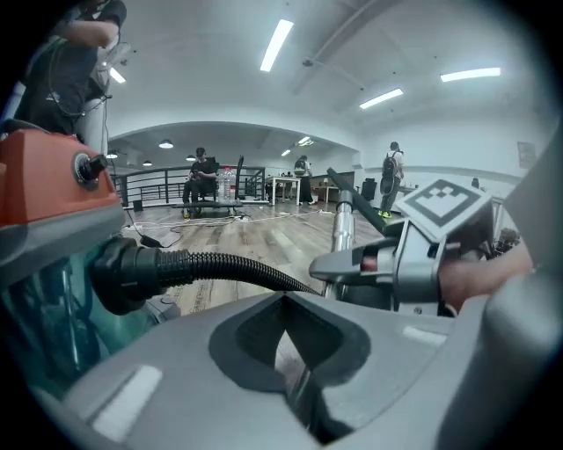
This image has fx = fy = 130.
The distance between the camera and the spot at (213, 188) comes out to 255 centimeters.
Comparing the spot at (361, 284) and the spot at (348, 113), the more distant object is the spot at (348, 113).
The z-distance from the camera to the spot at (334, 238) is 18 centimeters.
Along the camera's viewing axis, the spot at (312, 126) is 335 centimeters out.
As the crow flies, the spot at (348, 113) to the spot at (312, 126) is 147 centimeters.
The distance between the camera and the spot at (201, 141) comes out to 456 centimeters.
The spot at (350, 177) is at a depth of 476 centimeters.
